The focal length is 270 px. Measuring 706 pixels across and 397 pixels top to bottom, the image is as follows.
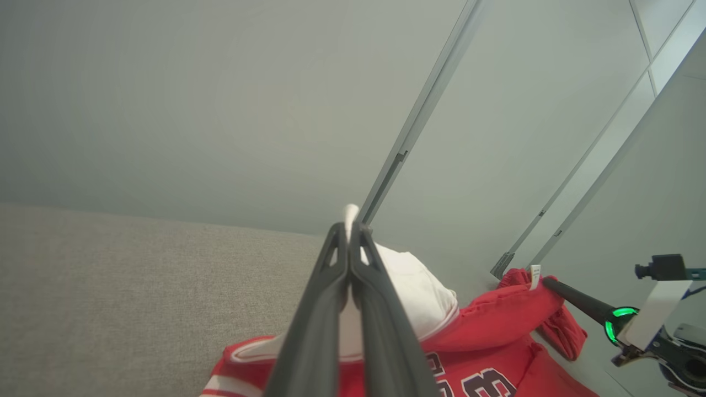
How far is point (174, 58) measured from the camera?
43.1cm

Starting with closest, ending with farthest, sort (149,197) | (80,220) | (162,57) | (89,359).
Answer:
(89,359), (80,220), (162,57), (149,197)

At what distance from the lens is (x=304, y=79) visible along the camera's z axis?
54.2 centimetres

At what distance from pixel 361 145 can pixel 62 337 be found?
586 mm

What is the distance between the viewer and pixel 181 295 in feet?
0.702

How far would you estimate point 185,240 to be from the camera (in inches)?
10.90

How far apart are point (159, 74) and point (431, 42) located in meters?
0.537

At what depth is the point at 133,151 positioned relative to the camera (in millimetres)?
474

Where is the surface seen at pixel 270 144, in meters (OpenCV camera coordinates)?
(-0.176, -0.145, 0.580)

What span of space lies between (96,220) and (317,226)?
1.699ft

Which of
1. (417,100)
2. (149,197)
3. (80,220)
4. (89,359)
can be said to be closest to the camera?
(89,359)

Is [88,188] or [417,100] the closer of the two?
[88,188]

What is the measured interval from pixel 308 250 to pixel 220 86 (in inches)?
13.85

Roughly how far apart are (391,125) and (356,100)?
0.344 ft

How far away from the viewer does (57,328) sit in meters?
0.152

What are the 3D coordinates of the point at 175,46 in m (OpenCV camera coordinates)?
(-0.286, -0.267, 0.424)

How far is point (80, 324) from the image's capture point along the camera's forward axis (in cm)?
16.1

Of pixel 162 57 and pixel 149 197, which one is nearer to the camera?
pixel 162 57

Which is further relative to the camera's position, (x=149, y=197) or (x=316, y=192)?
(x=316, y=192)

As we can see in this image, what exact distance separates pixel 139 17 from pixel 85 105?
0.537 ft

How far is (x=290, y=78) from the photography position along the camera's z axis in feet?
1.735

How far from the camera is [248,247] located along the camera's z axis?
0.313 m

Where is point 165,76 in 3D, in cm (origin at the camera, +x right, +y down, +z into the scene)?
(-31.2, -22.5, 43.8)
